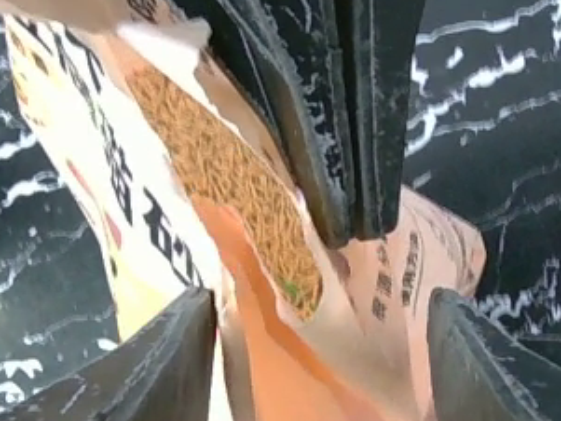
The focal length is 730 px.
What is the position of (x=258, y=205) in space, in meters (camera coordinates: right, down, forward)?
(-0.004, -0.001, 0.141)

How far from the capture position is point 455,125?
344 mm

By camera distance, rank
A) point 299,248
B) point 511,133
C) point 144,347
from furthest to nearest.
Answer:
point 511,133 → point 299,248 → point 144,347

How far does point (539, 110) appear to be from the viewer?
331 millimetres

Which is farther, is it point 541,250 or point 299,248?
point 541,250

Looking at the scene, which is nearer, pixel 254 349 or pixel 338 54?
pixel 338 54

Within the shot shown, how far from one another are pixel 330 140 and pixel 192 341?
0.134ft

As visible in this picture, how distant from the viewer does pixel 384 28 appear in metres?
0.115

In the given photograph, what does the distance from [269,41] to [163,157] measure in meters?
0.045

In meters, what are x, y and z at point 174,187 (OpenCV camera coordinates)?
(-0.021, -0.005, 0.148)

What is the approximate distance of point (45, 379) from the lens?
36.5 centimetres

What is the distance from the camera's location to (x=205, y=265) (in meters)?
0.147

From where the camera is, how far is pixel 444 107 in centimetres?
35.0

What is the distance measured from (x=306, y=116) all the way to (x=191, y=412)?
0.052 m

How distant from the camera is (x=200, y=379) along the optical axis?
128 mm

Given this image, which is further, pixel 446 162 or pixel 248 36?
pixel 446 162

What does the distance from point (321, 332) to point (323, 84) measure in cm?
5.2

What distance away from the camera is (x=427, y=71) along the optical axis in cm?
36.2

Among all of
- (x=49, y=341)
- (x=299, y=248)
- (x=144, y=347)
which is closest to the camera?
(x=144, y=347)

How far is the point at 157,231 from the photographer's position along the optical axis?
0.169m

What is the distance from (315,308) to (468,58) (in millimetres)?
250

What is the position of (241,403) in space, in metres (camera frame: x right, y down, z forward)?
(-0.008, 0.039, 0.147)

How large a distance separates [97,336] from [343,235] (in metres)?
0.255
